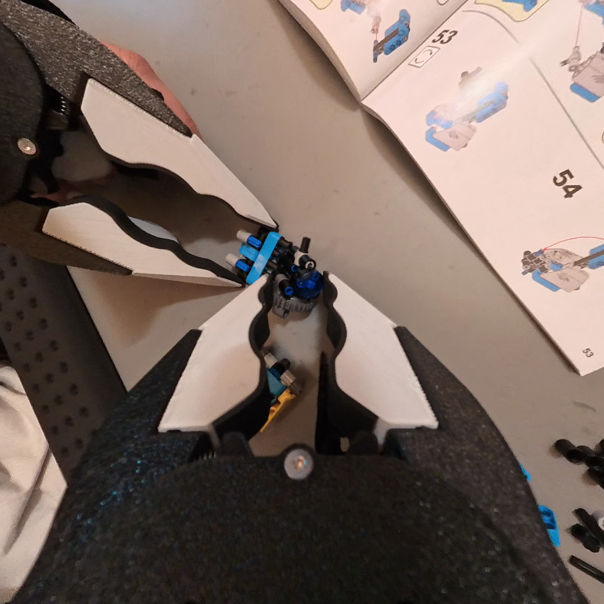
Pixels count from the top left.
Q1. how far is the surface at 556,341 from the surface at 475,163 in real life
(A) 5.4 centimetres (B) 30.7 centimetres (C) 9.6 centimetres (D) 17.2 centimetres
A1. (C)

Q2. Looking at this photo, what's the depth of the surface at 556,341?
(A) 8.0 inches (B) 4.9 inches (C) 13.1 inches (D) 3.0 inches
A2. (B)

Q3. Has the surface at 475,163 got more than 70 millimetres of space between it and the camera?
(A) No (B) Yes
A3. (B)

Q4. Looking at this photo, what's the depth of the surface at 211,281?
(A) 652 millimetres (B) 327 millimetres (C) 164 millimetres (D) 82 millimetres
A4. (C)

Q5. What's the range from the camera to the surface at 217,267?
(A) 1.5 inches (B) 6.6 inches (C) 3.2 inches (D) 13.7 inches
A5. (B)

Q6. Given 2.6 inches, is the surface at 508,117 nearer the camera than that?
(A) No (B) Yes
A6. (A)

